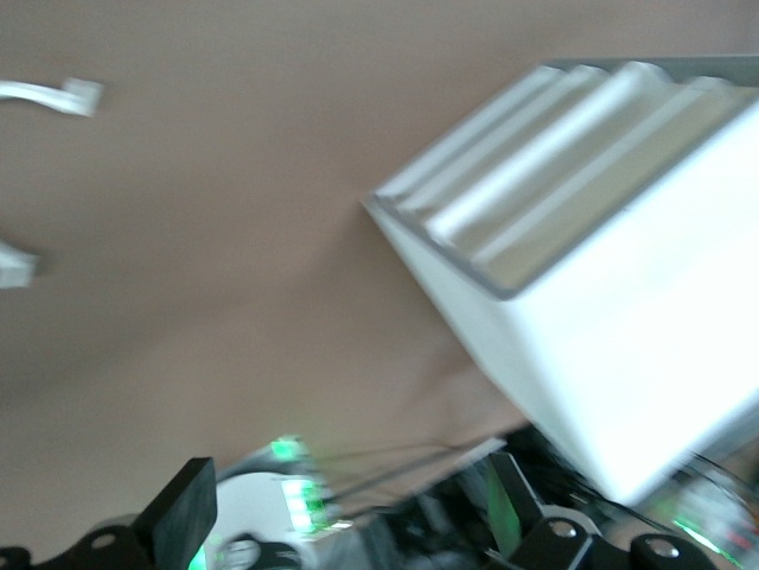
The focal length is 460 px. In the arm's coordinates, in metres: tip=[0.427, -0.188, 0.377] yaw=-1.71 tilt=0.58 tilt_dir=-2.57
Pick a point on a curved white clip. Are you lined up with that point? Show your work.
Curved white clip: pixel (77, 97)
Going straight down, the gripper lands at: (224, 185)
Gap right in the image: about -0.104 m
Gap up in the image: about 0.093 m
Image right, in the arm's axes = (cos(yaw), sin(yaw)) = (cos(-1.71), sin(-1.71)) = (-0.139, -0.990)
Image up, in the arm's axes = (-sin(yaw), cos(yaw)) = (0.990, -0.139)
Move = gap right * image right + gap up * image up = -0.104 * (-0.139, -0.990) + 0.093 * (0.990, -0.139) = (0.107, 0.090) m
Goal = tip + move = (0.427, -0.188) + (0.107, 0.090) = (0.534, -0.098) m
Length of the move = sqrt(0.107^2 + 0.090^2) = 0.140 m
Lined up (within 0.02 m)? 0.140 >= 0.02, so no
